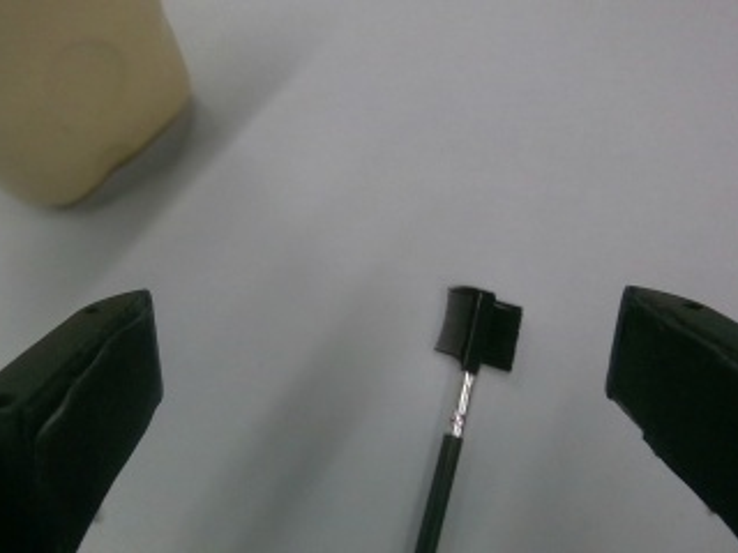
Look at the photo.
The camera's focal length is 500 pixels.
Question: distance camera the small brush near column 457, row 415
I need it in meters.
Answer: 0.162 meters

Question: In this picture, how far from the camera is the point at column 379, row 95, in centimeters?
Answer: 20.5 centimeters

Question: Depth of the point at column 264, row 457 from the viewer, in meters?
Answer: 0.155 meters

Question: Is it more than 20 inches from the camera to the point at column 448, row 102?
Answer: no

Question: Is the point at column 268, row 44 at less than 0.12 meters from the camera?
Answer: no

